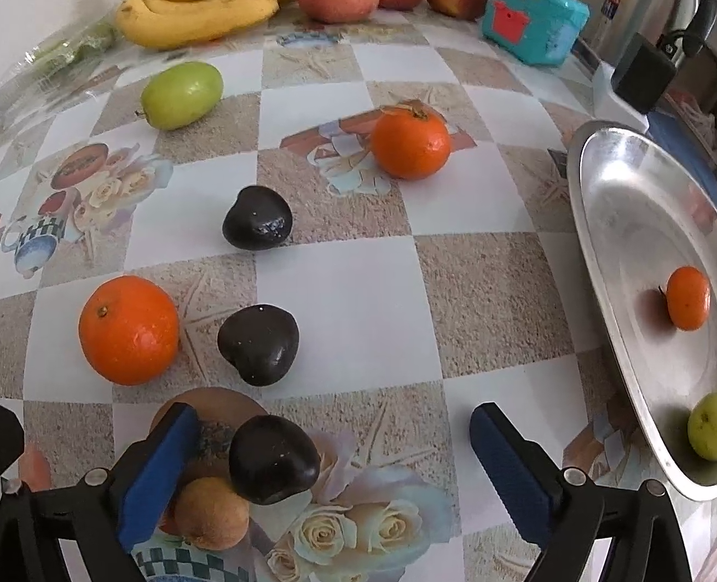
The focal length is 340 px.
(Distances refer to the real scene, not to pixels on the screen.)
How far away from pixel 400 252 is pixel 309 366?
0.059m

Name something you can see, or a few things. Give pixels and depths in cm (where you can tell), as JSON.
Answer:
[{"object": "teal box", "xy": [533, 15]}, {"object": "dark plum", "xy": [273, 458], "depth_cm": 8.4}, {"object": "small brownish fruit", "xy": [212, 511], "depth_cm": 7.6}, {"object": "steel tray", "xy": [601, 221], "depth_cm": 15.5}, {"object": "small green fruit", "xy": [713, 425]}, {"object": "mandarin", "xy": [410, 141], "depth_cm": 13.1}]

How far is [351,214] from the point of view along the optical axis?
144mm

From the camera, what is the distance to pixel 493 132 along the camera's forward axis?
17.6cm

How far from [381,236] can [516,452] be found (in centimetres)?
9.8

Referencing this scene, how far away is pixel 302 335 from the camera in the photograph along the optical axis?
122 millimetres

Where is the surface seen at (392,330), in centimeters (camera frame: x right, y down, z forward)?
(1.3, 1.5, 12.5)

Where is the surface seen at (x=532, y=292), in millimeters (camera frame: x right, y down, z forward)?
(78, 0, 136)

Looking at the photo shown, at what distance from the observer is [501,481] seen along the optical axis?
0.266ft

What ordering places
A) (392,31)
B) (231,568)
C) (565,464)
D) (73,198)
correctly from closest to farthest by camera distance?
(231,568), (565,464), (73,198), (392,31)

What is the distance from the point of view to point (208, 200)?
0.144 metres

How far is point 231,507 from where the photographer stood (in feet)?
0.253

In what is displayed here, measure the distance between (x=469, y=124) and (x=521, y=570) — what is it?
0.228 m

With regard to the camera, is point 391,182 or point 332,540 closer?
point 332,540

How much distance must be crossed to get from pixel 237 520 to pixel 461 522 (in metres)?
0.078

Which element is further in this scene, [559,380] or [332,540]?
[559,380]

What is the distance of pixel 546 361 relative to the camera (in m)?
0.124

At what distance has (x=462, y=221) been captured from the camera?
0.483 ft
